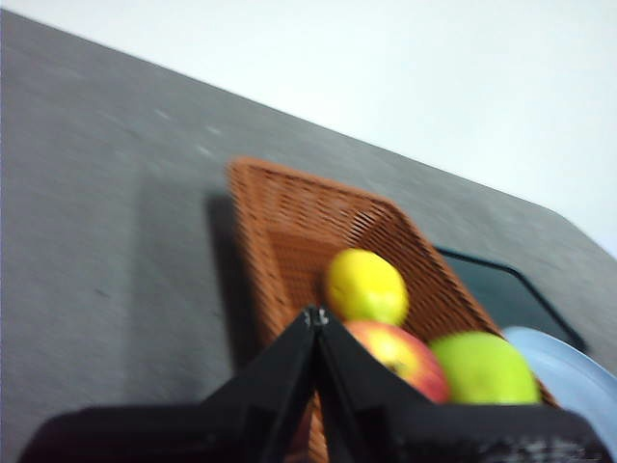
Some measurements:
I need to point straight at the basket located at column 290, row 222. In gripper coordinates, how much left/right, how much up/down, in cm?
Left: 2.4 centimetres; down: 6.5 centimetres.
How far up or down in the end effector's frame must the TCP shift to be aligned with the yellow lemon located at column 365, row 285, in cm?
Down: 7.1 centimetres.
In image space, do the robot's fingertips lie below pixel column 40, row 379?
No.
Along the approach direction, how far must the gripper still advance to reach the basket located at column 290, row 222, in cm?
27.8 centimetres.
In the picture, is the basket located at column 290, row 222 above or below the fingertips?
Above.
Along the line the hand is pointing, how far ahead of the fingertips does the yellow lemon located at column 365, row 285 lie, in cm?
15.9 centimetres.
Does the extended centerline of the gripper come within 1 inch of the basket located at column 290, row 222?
No.
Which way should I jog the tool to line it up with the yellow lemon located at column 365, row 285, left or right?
Right.
